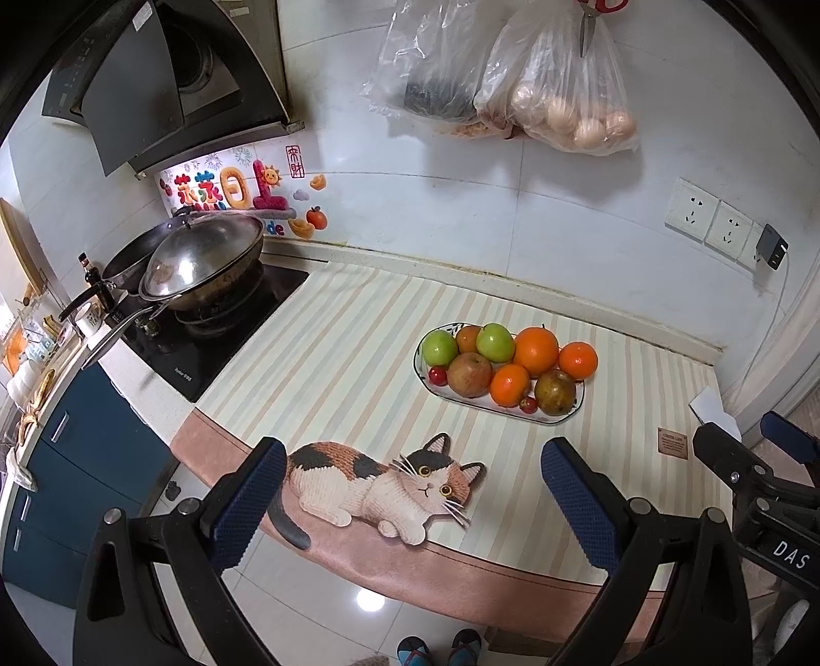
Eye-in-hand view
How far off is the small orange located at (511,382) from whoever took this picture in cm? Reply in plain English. The small orange located at (511,382) sits about 40.9 cm away.
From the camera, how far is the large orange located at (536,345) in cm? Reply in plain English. Looks like 43.0 cm.
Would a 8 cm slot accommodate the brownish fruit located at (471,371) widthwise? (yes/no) Yes.
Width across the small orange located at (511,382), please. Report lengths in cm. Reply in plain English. Roughly 6.2 cm.
